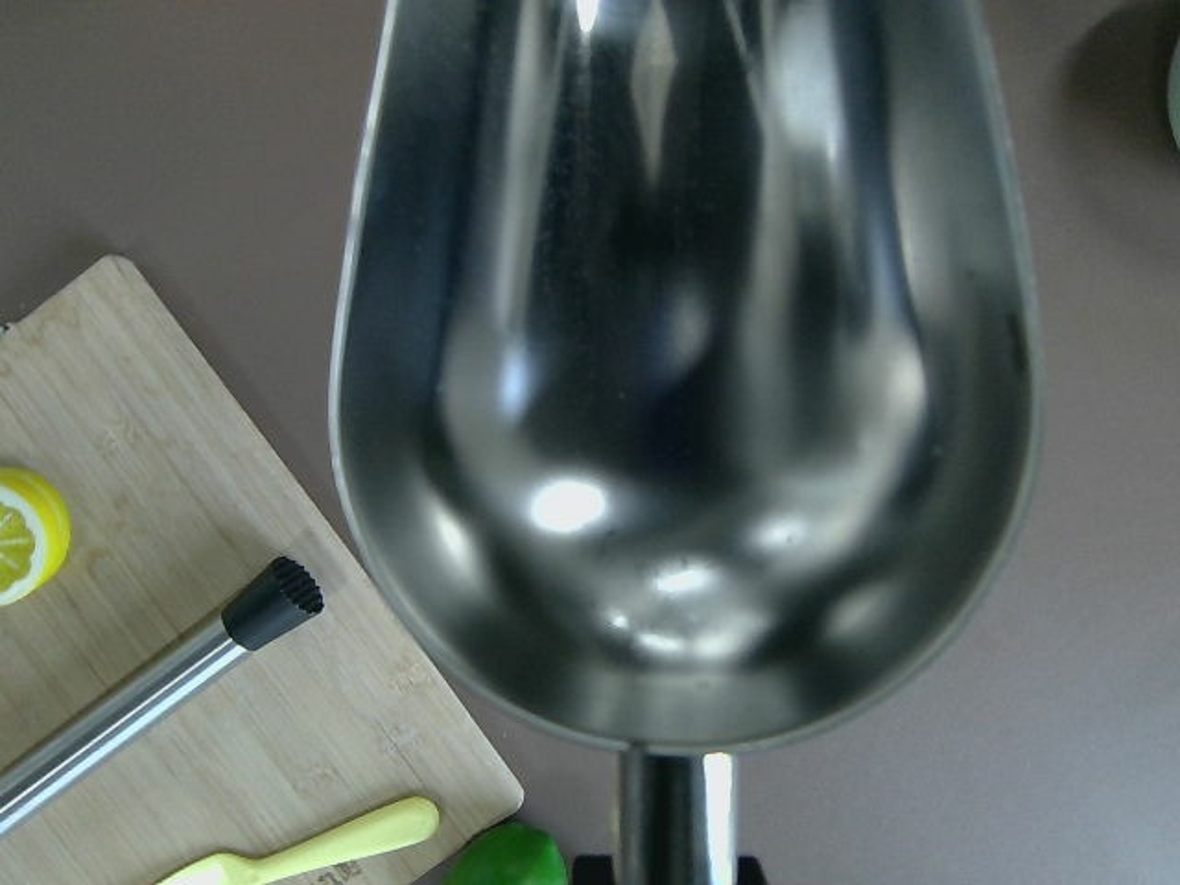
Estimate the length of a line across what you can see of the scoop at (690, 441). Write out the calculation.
True size ≈ 16.2 cm
Edge pixels: (332, 441), (1033, 441)
Size in the image = 1033 - 332 = 701 px
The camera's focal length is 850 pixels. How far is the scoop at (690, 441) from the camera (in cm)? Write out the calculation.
Depth = focal length * true size / size in the image = 850 * 16.2 / 701 = 19.6 cm
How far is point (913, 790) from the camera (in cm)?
42.4
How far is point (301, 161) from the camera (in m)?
0.408
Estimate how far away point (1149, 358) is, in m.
0.408
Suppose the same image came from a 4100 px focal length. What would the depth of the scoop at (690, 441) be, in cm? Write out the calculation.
Depth = focal length * true size / size in the image = 4100 * 16.2 / 701 = 94.8 cm
